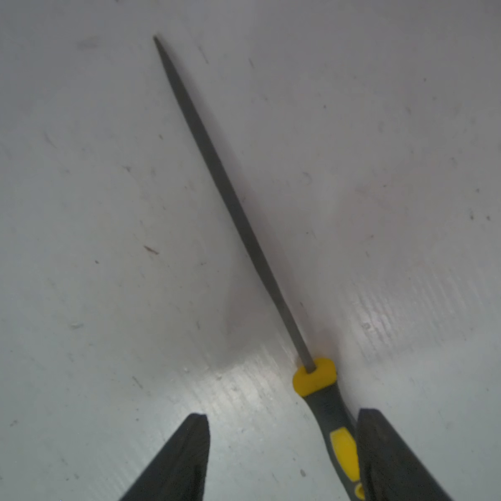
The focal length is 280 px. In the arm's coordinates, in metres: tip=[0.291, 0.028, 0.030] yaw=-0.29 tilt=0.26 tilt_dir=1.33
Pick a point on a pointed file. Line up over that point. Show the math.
Pointed file: pixel (234, 207)
Where the gripper would land: (254, 386)
Gap right in the picture: about -0.008 m
Gap up in the picture: about 0.064 m
Picture right, in the arm's axes = (cos(yaw), sin(yaw)) = (cos(-0.29), sin(-0.29)) = (0.958, -0.286)
Picture up, in the arm's axes = (-sin(yaw), cos(yaw)) = (0.286, 0.958)
Move = gap right * picture right + gap up * picture up = -0.008 * (0.958, -0.286) + 0.064 * (0.286, 0.958) = (0.011, 0.064) m
New position = tip + move = (0.291, 0.028) + (0.011, 0.064) = (0.302, 0.092) m
Length of the move = sqrt(0.011^2 + 0.064^2) = 0.065 m
Lined up to begin with (within 0.02 m)? 0.065 >= 0.02, so no
